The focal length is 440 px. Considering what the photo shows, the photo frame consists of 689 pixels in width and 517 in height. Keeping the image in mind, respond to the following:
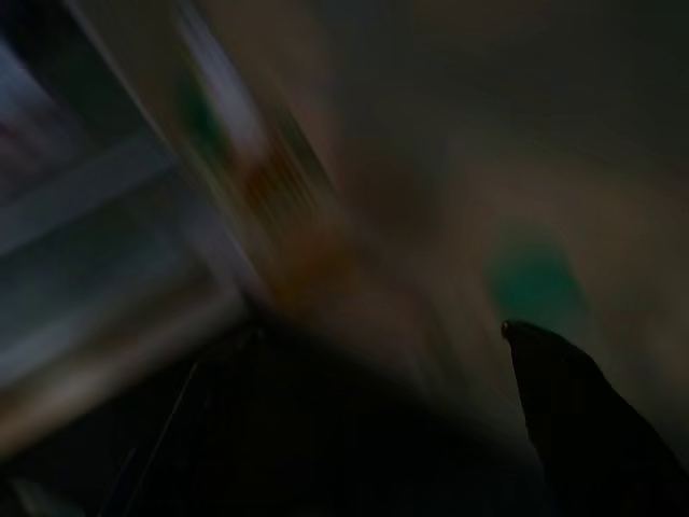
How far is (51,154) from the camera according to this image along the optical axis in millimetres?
429

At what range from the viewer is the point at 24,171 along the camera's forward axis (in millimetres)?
425

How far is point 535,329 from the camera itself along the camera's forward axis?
102 millimetres

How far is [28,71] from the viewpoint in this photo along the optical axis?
0.396 metres

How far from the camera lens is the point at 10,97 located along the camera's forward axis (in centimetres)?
39.4

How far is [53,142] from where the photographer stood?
0.425 m
